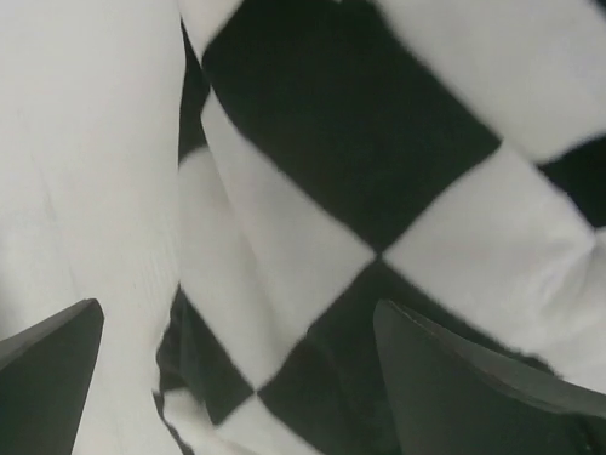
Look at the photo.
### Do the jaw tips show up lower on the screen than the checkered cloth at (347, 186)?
Yes.

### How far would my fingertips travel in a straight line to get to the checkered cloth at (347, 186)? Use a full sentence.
The gap between the jaw tips and the checkered cloth is about 135 millimetres.

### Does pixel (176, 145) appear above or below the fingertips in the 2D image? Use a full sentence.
In the 2D image, pixel (176, 145) is above the fingertips.

